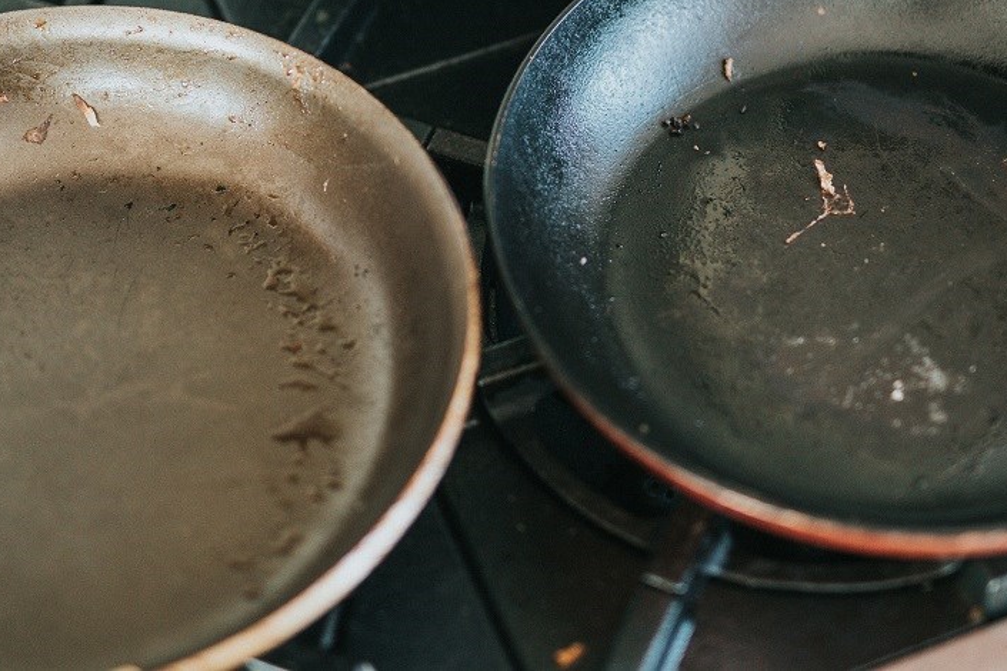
distance from camera to the food crumb at <829, 200>?
Answer:
Estimated at 65.7 centimeters.
